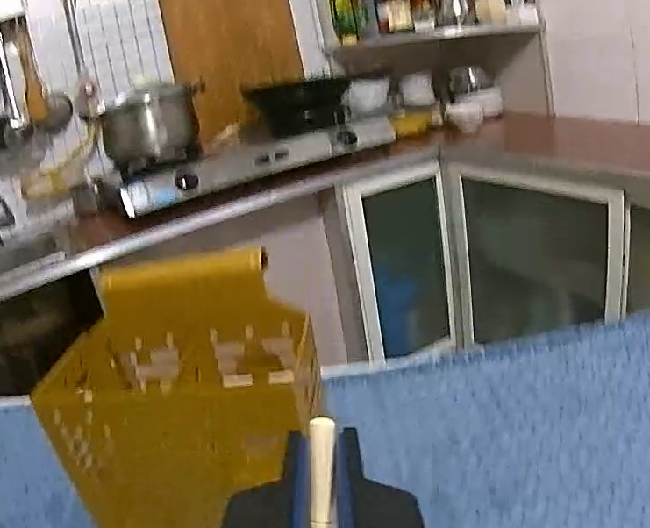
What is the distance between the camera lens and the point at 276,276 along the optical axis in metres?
1.319

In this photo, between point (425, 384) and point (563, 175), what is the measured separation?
0.810 m

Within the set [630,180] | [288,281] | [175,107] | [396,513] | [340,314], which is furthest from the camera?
[340,314]

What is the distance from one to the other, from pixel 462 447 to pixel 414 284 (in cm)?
113.1

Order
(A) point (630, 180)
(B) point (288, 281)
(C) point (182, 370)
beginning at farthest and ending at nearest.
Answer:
(B) point (288, 281) → (A) point (630, 180) → (C) point (182, 370)

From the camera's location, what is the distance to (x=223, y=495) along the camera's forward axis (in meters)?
0.271

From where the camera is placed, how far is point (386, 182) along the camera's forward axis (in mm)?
1336

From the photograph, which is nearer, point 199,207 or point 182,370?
point 182,370

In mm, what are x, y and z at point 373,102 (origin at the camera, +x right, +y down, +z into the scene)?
(158, -533, 1719)

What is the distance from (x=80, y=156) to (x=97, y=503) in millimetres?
1385

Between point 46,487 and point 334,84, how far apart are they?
1.241 meters

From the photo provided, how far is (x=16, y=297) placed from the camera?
1025 mm

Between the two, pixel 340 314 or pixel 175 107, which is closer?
pixel 175 107

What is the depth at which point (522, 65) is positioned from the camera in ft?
5.591

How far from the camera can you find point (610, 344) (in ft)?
1.420

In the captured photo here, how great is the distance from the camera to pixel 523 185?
1178 mm

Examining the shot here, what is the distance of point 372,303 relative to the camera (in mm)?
1403

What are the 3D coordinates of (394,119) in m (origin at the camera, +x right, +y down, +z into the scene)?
(0.196, -0.411, 1.490)

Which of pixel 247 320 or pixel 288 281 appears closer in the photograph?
pixel 247 320

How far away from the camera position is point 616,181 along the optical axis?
946 mm

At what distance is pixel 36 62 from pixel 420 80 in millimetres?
1257

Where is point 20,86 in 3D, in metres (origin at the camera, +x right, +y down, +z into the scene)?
(-0.851, -0.517, 1.294)

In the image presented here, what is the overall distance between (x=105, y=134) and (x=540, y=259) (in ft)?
3.594
